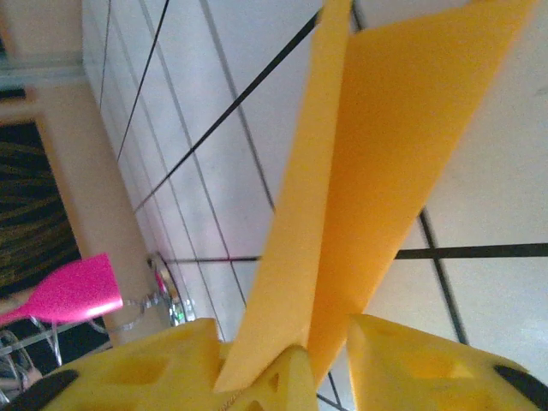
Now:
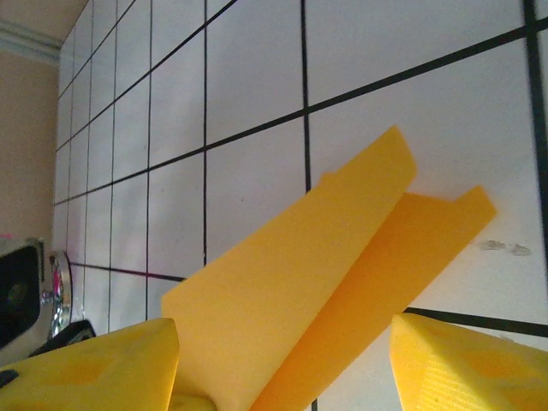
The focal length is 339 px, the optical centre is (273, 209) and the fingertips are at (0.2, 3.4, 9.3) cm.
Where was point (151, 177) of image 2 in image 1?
[198, 157]
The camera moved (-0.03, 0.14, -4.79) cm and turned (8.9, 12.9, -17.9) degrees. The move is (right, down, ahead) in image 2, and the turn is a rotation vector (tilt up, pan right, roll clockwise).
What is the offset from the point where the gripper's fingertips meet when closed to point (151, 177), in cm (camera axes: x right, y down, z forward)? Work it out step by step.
In image 1: (198, 157)
Lens distortion: small
Corrected for the turn = (198, 157) rotated by (-8.9, -12.9, 17.9) degrees = (129, 174)
Shift in x = 129 - 151 = -22 px
Pixels from centre = 129 - 273 = -144 px
Depth = (focal length · move right - pixels from centre · move ahead) / shift = (339 · (-0.03) - (-144) · (-4.79)) / (-22) = (-10.17 - 689.76) / (-22) = -699.93 / (-22) = 31.8 cm
Right of the camera = (x - centre x) · depth / focal length = (151 - 273) · 31.8 / 339 = -11.4 cm
Down from the camera = (y - centre y) · depth / focal length = (177 - 209) · 31.8 / 339 = -3.0 cm
From the fingertips = (right, down, depth) - fingertips = (-11.4, -3.0, 31.8) - (0.2, 3.4, 9.3) = (-11.6, -6.4, 22.5) cm
Would closing now pinch that exact spot? no
